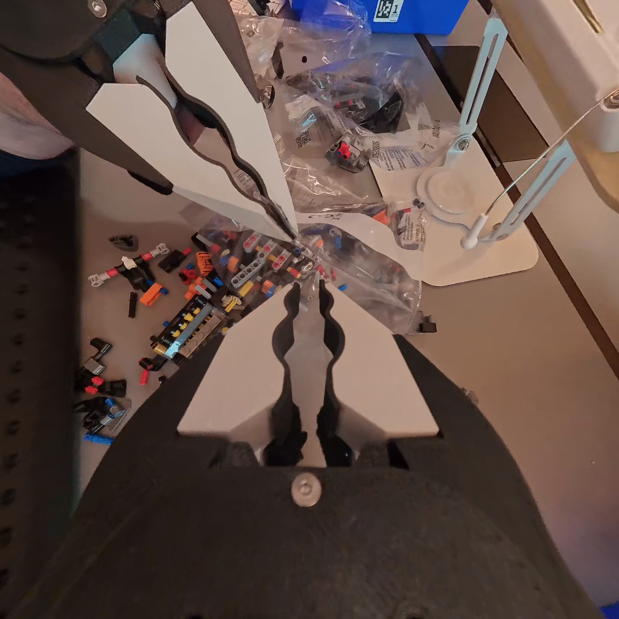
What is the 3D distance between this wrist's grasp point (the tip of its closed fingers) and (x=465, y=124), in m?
0.33

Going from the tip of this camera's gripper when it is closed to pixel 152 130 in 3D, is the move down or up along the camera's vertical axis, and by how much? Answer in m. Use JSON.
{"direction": "up", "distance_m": 0.064}

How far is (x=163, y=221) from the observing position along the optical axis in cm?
27.5

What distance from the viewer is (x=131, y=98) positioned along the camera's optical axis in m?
0.11

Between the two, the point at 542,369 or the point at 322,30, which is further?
the point at 322,30

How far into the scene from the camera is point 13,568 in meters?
0.16

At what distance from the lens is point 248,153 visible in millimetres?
128

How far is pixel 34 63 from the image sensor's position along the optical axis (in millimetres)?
100

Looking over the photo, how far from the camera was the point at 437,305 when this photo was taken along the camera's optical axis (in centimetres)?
27.9

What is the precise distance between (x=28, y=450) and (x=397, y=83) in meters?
0.54

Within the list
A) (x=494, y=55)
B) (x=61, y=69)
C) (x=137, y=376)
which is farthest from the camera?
(x=494, y=55)

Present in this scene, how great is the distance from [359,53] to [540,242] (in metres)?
0.37

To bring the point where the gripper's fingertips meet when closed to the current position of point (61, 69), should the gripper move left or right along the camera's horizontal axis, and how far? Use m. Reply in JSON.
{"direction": "left", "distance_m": 0.098}

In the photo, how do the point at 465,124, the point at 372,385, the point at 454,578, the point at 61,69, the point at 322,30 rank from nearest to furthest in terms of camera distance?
the point at 454,578
the point at 372,385
the point at 61,69
the point at 465,124
the point at 322,30

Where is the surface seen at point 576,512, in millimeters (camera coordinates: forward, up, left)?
(226, -176, -233)

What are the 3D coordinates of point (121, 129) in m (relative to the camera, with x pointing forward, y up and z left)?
(0.112, 0.078, 0.081)

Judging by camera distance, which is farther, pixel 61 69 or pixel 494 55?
pixel 494 55

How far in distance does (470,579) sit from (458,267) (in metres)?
0.31

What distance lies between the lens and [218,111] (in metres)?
0.12

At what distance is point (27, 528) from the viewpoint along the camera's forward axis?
0.17m

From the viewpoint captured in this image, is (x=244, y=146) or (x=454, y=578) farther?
(x=244, y=146)

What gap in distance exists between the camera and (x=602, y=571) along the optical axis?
0.21m

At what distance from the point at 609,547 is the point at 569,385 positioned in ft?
0.43

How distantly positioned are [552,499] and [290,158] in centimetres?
43.2

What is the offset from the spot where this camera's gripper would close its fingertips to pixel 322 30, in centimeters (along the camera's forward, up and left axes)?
(19.6, 36.0, -1.7)

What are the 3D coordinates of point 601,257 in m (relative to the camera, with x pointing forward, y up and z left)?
(0.325, 0.066, -0.366)

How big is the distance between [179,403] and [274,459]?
172mm
